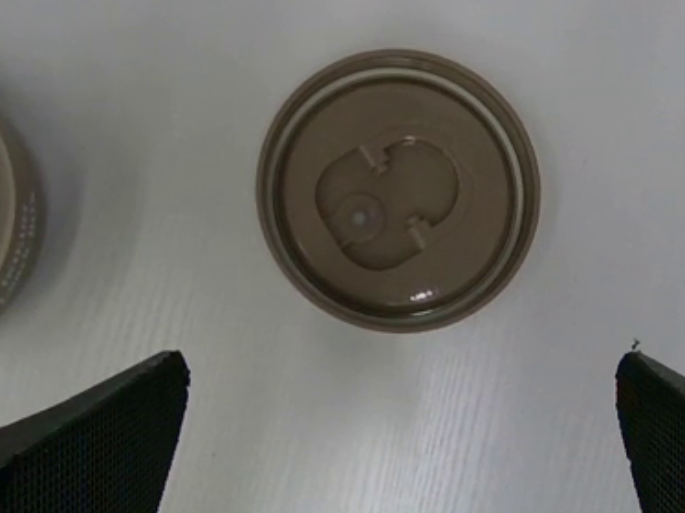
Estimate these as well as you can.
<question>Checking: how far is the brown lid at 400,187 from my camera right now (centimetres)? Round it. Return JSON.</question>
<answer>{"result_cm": 30}</answer>
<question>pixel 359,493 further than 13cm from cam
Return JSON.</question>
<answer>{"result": true}</answer>
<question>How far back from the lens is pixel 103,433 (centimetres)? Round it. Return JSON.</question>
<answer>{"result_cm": 11}</answer>
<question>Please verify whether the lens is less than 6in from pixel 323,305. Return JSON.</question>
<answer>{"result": false}</answer>
